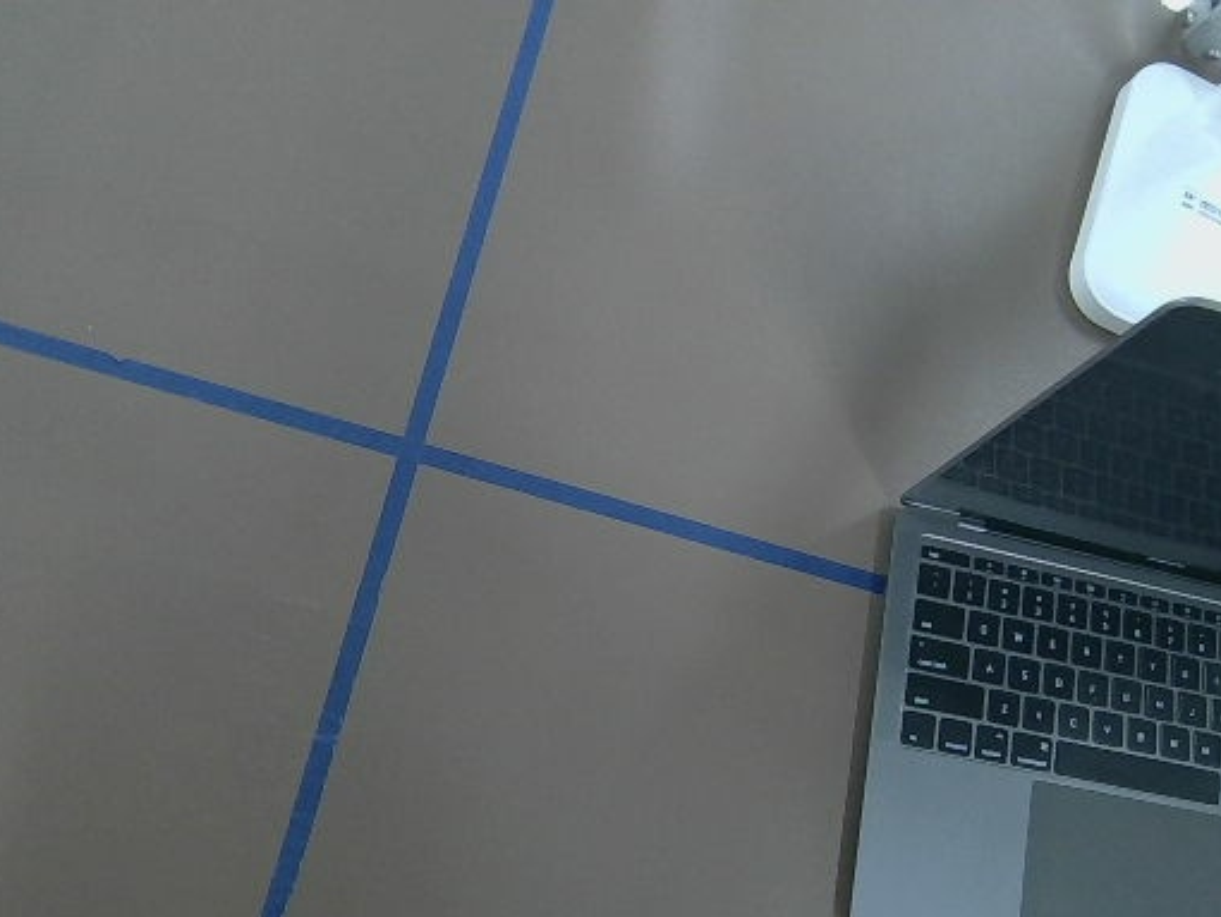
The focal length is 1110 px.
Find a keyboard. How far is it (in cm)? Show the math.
Location: (1073, 676)
Edge pixels: (1131, 788), (1169, 598)
Size in the image = √((1169 − 1131)² + (788 − 598)²) = 194 px
Physical size ≈ 10.3 cm
Distance = focal length × physical size ÷ size in the image = 1110 × 10.3 ÷ 194 = 58.9 cm
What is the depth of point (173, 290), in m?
0.511
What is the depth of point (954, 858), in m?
0.532
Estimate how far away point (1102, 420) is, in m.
0.448
